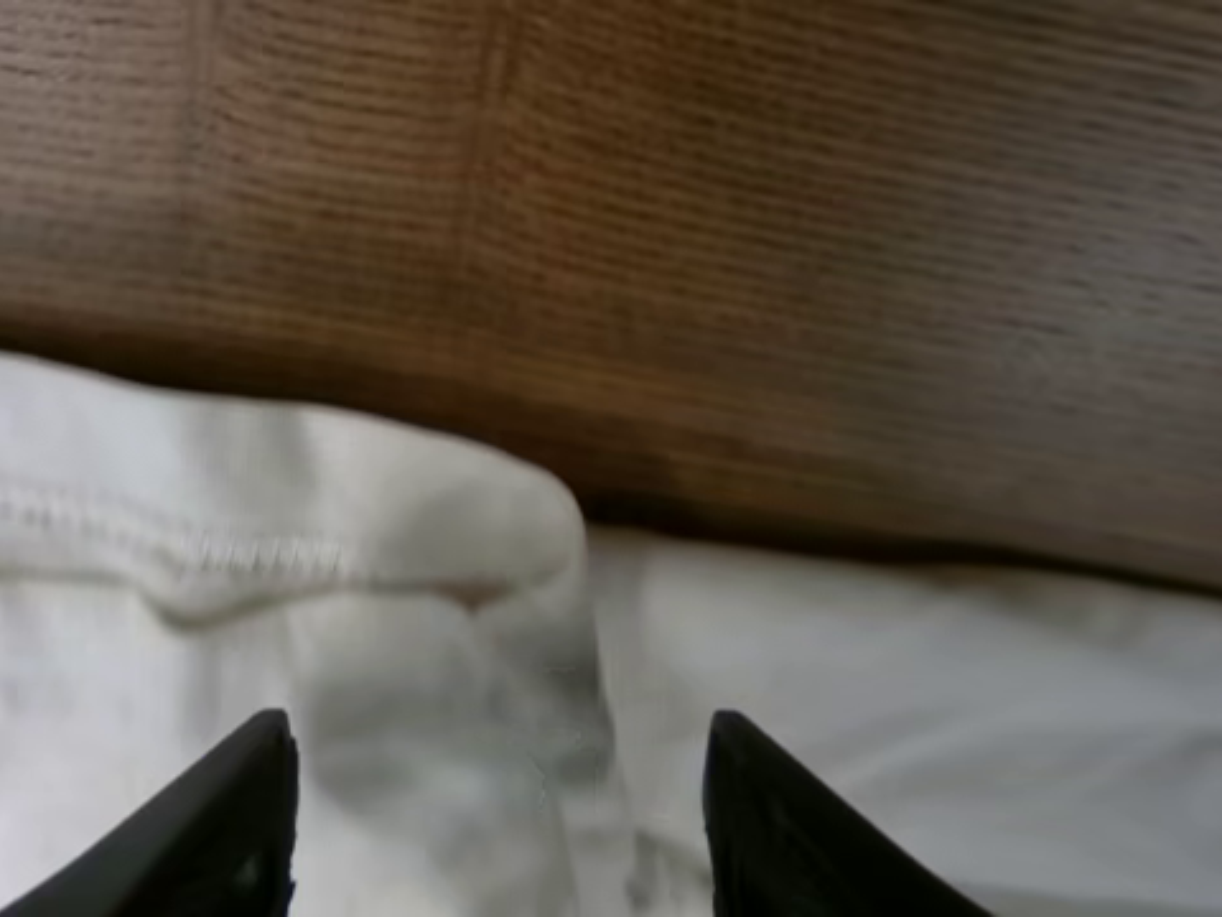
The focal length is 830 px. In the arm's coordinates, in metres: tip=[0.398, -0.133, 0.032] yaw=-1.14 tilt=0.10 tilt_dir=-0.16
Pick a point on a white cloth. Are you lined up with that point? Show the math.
White cloth: pixel (44, 561)
Where the gripper would land: (490, 584)
Offset right in the image ~ -0.070 m
Offset up in the image ~ 0.004 m
Image right, in the arm's axes = (cos(yaw), sin(yaw)) = (cos(-1.14), sin(-1.14)) = (0.418, -0.909)
Image up, in the arm's axes = (-sin(yaw), cos(yaw)) = (0.909, 0.418)
Move = offset right * image right + offset up * image up = -0.070 * (0.418, -0.909) + 0.004 * (0.909, 0.418) = (-0.026, 0.065) m
Goal = tip + move = (0.398, -0.133) + (-0.026, 0.065) = (0.372, -0.068) m
Length of the move = sqrt((-0.026)**2 + 0.065**2) = 0.070 m
Lined up (within 0.02 m)? 0.070 >= 0.02, so no
